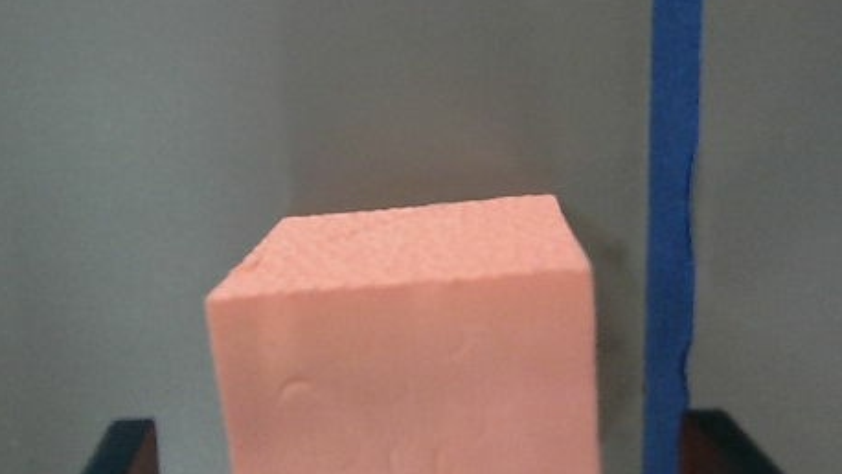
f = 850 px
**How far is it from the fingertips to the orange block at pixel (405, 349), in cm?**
4.5

